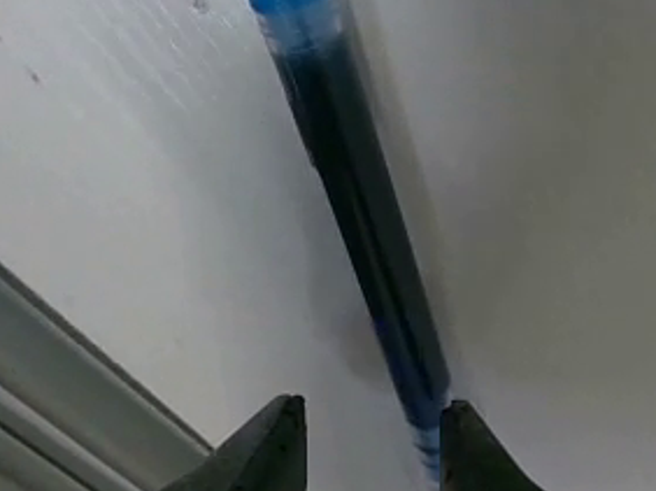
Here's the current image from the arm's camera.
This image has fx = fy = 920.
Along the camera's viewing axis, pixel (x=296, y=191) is 132 millimetres out.
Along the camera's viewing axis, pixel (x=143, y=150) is 132 millimetres out.
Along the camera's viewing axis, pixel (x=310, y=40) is 109 millimetres out.
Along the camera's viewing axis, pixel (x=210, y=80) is 121 millimetres out.
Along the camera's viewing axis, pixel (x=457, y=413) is 133 millimetres out.
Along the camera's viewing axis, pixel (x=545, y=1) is 105 millimetres out.
